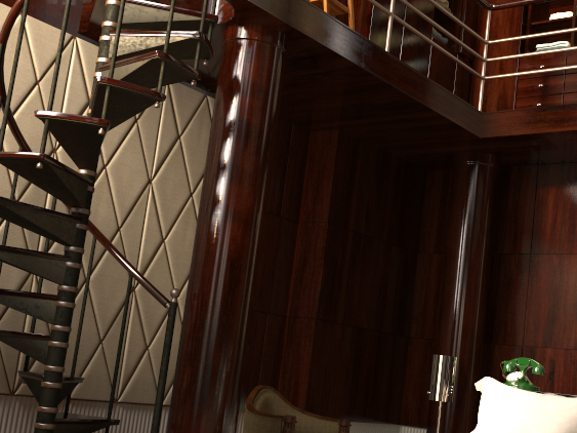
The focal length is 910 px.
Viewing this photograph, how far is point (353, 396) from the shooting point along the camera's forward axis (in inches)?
231

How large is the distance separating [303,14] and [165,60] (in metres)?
0.87

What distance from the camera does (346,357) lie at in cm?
582

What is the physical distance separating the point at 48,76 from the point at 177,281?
1305 millimetres

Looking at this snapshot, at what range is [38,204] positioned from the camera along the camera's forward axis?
445cm

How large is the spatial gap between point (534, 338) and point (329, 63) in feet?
7.69

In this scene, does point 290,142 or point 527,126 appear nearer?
point 527,126

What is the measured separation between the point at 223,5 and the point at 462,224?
7.56 feet

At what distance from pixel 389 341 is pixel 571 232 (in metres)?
1.43

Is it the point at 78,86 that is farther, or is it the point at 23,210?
the point at 78,86

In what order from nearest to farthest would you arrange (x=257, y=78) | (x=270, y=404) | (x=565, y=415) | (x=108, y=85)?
(x=565, y=415) → (x=108, y=85) → (x=257, y=78) → (x=270, y=404)

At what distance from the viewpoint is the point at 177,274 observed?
16.7 ft

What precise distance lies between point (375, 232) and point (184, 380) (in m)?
2.38

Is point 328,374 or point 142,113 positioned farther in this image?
point 328,374

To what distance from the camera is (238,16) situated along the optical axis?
167 inches

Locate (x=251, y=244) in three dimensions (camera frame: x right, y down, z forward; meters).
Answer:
(-0.17, 0.13, 4.17)

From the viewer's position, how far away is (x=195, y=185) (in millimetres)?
5209

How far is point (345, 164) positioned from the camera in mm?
5862

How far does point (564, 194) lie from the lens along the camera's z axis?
19.1 feet

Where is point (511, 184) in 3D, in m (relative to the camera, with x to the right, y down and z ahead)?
(1.52, -0.22, 6.10)

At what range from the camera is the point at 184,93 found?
16.9 ft

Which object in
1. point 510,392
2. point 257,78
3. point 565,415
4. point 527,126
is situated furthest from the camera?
point 527,126

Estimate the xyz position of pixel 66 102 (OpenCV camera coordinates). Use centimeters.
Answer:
(-109, -56, 458)
